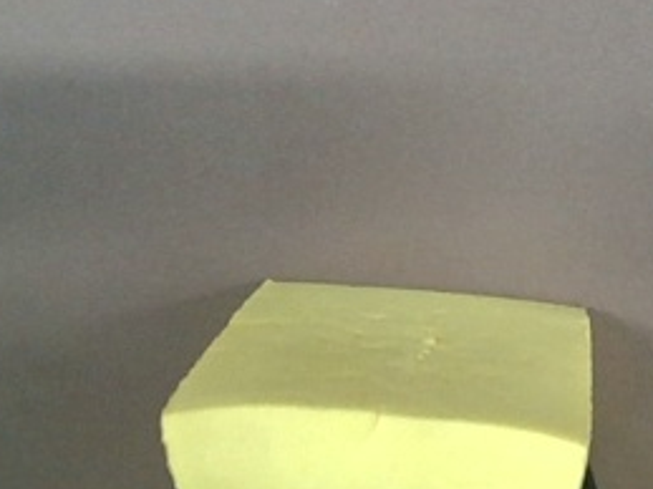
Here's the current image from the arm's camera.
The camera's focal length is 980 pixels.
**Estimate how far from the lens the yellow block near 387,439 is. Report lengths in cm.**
Approx. 13.3 cm.

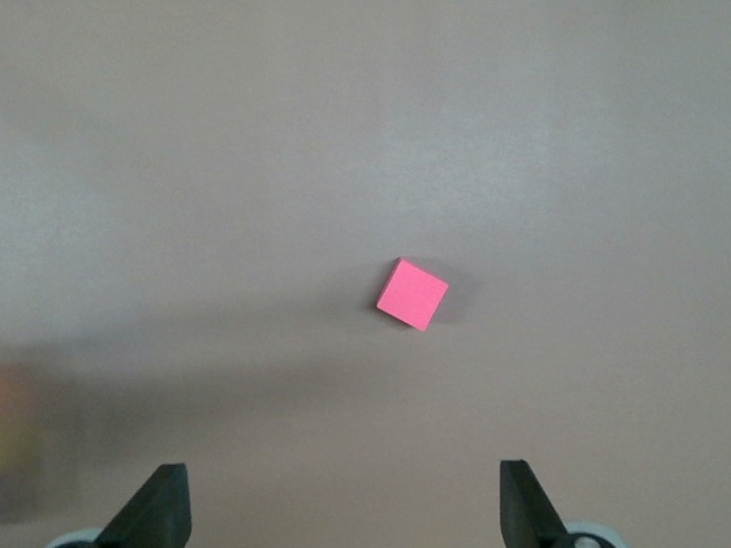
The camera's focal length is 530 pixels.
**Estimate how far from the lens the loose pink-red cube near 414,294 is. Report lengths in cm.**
Approx. 58.3 cm.

